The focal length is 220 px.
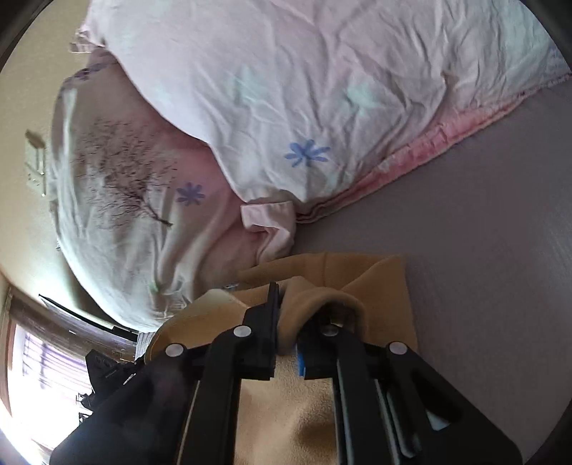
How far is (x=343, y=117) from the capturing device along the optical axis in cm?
10.4

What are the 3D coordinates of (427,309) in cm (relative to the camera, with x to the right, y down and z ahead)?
(8.0, 4.3, 10.0)

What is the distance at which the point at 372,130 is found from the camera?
11.0 cm

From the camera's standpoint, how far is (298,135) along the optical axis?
0.380 feet

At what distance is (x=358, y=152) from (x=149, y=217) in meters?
0.194

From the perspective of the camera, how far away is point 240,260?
216 mm

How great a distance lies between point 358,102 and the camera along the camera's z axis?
9.5cm

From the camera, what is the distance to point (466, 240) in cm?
9.8

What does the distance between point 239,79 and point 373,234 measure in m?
0.131

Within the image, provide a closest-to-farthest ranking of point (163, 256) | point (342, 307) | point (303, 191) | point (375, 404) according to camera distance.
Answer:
point (375, 404), point (342, 307), point (303, 191), point (163, 256)

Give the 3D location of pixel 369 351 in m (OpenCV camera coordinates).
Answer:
(0.032, 0.046, 0.072)

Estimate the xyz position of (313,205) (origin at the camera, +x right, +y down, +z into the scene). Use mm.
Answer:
(23, -22, 181)

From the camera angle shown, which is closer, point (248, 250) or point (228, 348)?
point (228, 348)

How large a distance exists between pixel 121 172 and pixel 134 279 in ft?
0.459

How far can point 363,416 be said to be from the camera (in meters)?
0.040

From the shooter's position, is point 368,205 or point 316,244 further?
point 316,244

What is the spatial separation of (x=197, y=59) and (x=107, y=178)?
0.154 meters

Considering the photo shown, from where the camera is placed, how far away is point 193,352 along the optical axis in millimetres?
70

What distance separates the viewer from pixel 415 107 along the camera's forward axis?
95 millimetres

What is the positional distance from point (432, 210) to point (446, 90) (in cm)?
7.9

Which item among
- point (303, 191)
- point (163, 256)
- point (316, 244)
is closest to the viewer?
point (303, 191)

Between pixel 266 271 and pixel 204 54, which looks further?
pixel 266 271
